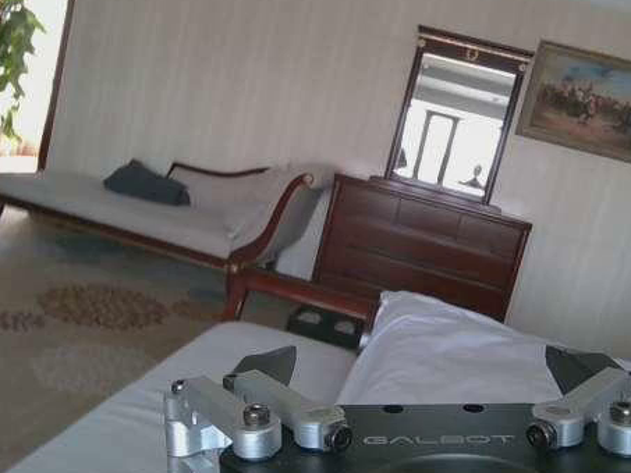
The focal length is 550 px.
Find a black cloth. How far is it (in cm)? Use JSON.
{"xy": [134, 178], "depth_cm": 337.6}
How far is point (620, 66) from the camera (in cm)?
338.3
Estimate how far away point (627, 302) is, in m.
3.537
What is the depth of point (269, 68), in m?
3.570
